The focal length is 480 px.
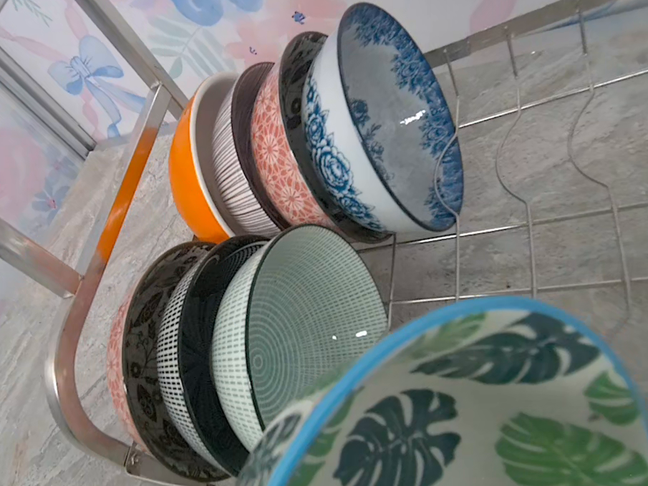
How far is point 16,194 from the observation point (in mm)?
670

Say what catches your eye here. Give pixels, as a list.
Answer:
- steel wire dish rack [92, 283]

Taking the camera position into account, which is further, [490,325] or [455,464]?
[455,464]

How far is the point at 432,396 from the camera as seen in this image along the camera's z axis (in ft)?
0.41

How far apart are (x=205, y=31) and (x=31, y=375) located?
40.0cm

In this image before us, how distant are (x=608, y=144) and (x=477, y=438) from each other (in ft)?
0.85

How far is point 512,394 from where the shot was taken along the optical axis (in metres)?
0.13

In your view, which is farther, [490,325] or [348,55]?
[348,55]

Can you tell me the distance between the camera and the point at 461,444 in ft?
0.43

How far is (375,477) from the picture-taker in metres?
0.12

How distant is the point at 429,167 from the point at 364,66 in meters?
0.07

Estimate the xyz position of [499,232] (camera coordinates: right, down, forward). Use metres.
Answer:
(0.105, -0.004, 0.332)

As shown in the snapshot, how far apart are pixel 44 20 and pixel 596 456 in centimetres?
67.8

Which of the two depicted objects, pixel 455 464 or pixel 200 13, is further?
pixel 200 13

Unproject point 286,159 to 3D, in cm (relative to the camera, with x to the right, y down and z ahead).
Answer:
(-2.1, -3.8, 24.4)

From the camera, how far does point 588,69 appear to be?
37.3cm

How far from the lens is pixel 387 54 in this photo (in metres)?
0.30

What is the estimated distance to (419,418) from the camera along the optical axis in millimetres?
126
